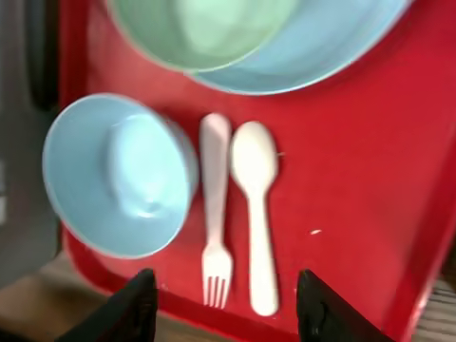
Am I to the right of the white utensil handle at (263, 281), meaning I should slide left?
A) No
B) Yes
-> A)
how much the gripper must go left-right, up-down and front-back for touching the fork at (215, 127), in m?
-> 0.009m to the left, 0.005m up, 0.148m forward
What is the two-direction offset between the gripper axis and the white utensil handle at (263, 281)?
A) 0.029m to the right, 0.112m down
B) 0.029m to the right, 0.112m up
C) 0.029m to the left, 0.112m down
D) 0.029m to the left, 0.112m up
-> A)
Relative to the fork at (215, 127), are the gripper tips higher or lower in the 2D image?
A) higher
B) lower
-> B)
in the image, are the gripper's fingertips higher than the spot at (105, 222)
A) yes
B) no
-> B)
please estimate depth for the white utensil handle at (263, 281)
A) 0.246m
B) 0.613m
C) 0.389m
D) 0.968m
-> A)
